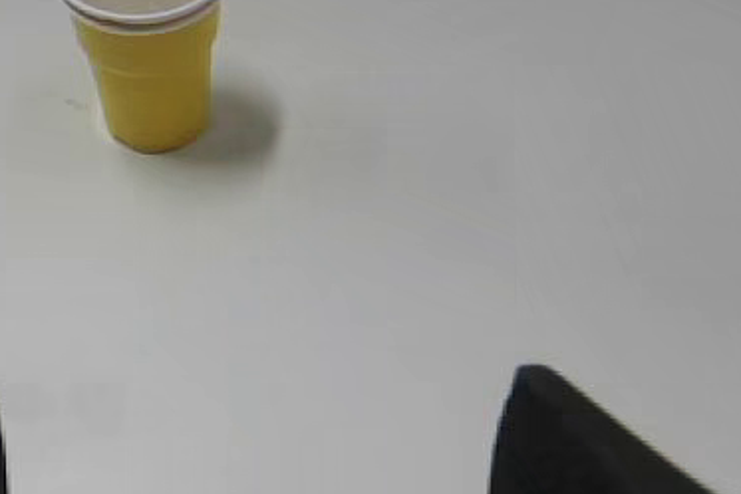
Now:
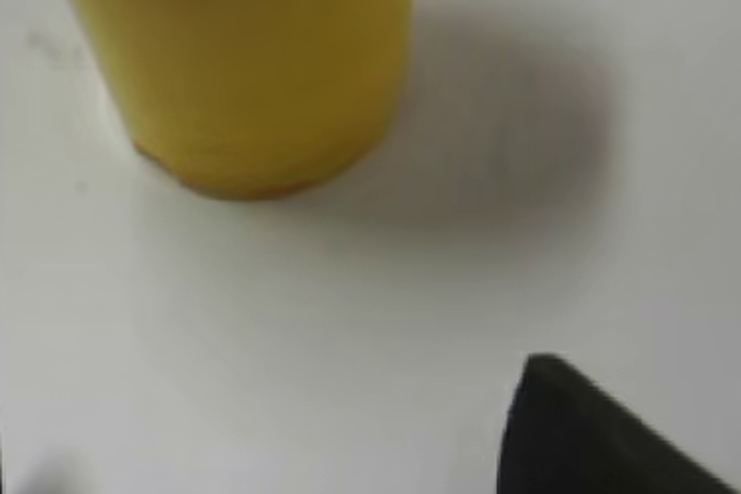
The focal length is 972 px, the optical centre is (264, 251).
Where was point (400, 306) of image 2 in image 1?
[208, 185]
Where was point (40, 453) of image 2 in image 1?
[94, 231]
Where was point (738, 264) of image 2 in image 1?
[313, 169]
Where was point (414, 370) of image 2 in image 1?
[213, 202]
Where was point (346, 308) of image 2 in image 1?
[191, 186]
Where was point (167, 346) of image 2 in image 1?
[132, 199]
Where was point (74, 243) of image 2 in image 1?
[95, 170]
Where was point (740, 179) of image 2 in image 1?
[317, 145]
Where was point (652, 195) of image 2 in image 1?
[289, 150]
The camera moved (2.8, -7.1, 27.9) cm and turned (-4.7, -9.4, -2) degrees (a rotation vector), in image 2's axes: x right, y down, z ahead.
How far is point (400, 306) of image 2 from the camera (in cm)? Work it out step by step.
In image 1: (208, 185)
Lens distortion: small
Corrected for the turn = (208, 185) rotated by (4.7, 9.4, 2) degrees = (372, 105)
Parallax in y = 105 - 306 = -201 px
Pixels from centre = 105 - 251 = -146 px
Depth = (focal length * move down - pixels from centre * move ahead) / parallax = (972 * (-7.1) - (-146) * 27.9) / (-201) = (-6901.2 - (-4073.4)) / (-201) = -2827.8 / (-201) = 14.1 cm
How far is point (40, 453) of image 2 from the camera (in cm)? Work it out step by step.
In image 1: (94, 231)
Lens distortion: small
Corrected for the turn = (94, 231) rotated by (4.7, 9.4, 2) degrees = (257, 149)
Parallax in y = 149 - 453 = -304 px
Pixels from centre = 149 - 251 = -102 px
Depth = (focal length * move down - pixels from centre * move ahead) / parallax = (972 * (-7.1) - (-102) * 27.9) / (-304) = (-6901.2 - (-2845.8)) / (-304) = -4055.4 / (-304) = 13.3 cm
